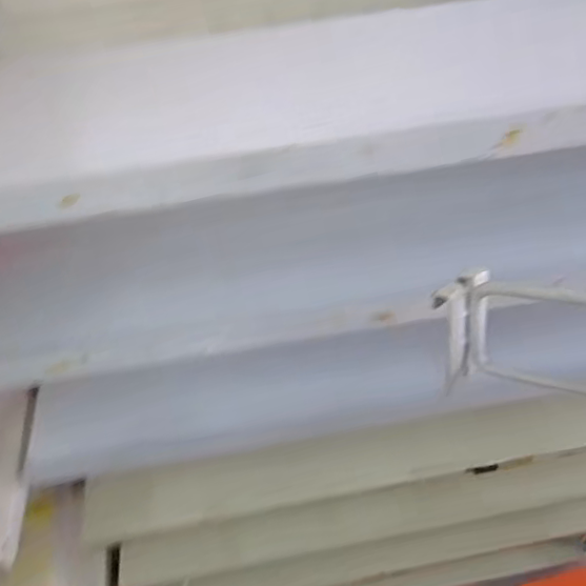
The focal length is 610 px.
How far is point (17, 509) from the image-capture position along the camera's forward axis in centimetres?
68.5

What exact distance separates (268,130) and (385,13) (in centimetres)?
16.6

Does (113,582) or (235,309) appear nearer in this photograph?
(235,309)

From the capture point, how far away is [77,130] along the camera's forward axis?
601mm

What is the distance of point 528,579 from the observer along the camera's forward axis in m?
1.229

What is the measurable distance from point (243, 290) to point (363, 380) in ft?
0.540

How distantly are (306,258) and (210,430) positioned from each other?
0.702ft

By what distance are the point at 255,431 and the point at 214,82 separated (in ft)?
1.213

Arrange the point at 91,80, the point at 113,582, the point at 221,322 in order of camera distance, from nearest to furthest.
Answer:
the point at 91,80
the point at 221,322
the point at 113,582

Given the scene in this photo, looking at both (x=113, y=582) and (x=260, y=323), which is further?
(x=113, y=582)

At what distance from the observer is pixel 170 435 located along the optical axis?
675 millimetres

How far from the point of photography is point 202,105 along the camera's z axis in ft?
2.064

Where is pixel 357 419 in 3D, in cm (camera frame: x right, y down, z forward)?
(7.1, 13.8, 67.6)

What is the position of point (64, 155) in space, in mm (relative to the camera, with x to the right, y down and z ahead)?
(-222, -135, 601)

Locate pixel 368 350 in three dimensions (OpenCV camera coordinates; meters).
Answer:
(0.084, 0.064, 0.679)

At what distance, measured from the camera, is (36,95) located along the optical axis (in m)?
0.580

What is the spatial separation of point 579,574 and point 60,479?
1.063 meters

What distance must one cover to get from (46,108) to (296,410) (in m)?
0.395

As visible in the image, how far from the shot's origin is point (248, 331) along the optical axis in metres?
0.665

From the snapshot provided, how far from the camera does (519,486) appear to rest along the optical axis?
893mm

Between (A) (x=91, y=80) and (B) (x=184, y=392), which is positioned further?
(B) (x=184, y=392)

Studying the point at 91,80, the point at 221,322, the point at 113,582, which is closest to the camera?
the point at 91,80

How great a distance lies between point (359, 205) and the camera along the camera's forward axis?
0.666m
